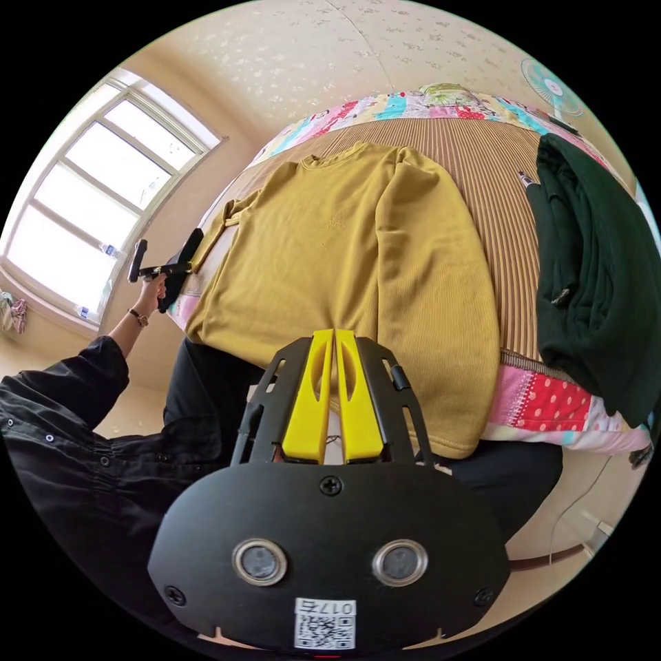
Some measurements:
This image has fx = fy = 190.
### Which one is more distant from the lens: the surface at column 204, row 198 or the surface at column 483, row 277?
the surface at column 204, row 198

### Which one is more distant from the lens: the surface at column 493, row 317 or the surface at column 461, row 275?
the surface at column 461, row 275

### Which one is more distant from the lens: the surface at column 415, row 182 or the surface at column 415, row 315?
the surface at column 415, row 182

### Depth reading at the surface at column 429, row 394? Write numbers in words.
seven inches

### In the actual world, the surface at column 415, row 182 is how far from the surface at column 415, row 315? Write numbers in words.
nine inches

### How far are the surface at column 483, row 277 and the surface at column 429, row 394 from each other? Write numbers in words.
six inches

